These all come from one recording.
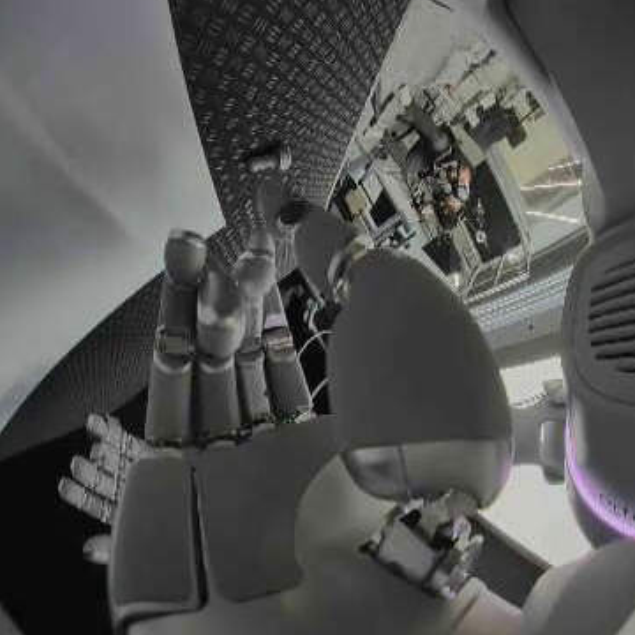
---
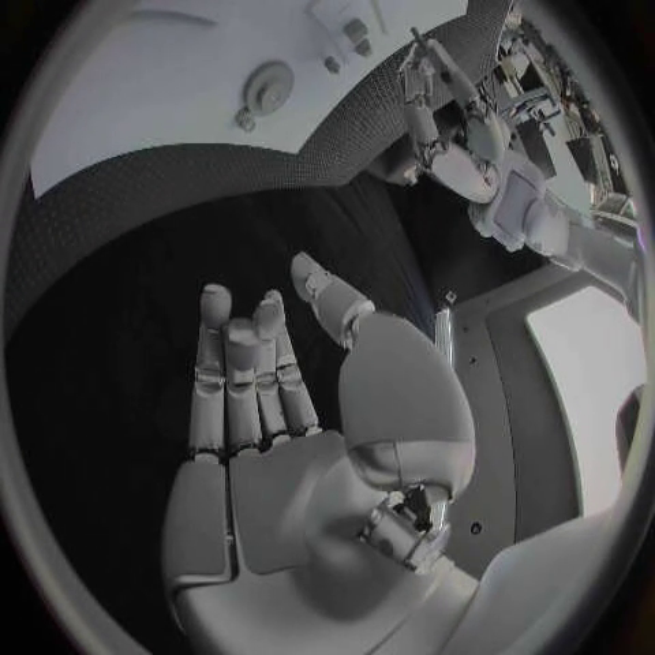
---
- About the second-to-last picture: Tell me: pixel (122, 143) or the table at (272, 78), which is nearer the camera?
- pixel (122, 143)
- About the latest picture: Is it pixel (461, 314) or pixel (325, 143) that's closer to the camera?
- pixel (325, 143)
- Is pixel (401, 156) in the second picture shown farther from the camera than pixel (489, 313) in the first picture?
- no
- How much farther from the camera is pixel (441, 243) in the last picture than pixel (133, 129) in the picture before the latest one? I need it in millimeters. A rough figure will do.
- 2274 millimetres
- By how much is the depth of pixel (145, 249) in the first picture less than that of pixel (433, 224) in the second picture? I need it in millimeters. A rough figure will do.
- 2141 millimetres
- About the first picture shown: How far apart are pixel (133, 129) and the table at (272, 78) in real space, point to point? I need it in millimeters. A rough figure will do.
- approx. 69 millimetres
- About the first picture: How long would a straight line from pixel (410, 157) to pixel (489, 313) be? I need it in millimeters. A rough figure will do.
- approx. 1699 millimetres
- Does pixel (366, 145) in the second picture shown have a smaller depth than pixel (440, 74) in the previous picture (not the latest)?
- yes
